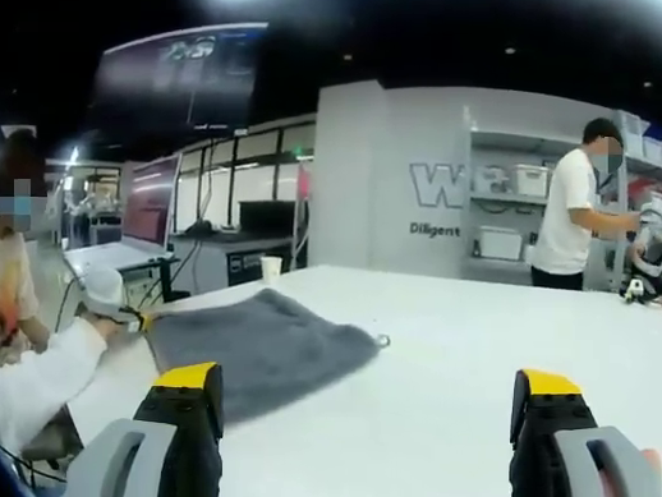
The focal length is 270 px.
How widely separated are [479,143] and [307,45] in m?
2.034

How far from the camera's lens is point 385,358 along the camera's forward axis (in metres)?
0.426

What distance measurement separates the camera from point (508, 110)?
219.3 cm

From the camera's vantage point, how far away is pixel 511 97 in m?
2.147

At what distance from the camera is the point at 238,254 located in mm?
2371

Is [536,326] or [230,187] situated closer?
[536,326]

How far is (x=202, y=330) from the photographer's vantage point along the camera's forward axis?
467 millimetres

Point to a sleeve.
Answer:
[45,377]

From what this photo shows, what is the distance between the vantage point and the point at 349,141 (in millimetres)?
2896

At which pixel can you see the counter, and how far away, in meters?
(473,351), 0.425 meters

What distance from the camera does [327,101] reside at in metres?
2.931

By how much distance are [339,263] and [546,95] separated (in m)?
3.204

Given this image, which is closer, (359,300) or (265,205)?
(359,300)

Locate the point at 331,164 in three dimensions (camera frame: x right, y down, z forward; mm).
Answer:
(-4, -965, 2993)

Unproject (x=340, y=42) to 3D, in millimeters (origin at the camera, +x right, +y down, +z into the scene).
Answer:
(31, -2051, 2120)

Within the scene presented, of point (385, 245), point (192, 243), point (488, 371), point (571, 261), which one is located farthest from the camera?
point (385, 245)

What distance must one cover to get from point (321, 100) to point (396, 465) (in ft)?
11.290

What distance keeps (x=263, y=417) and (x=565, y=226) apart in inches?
56.35

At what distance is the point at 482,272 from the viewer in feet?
7.855
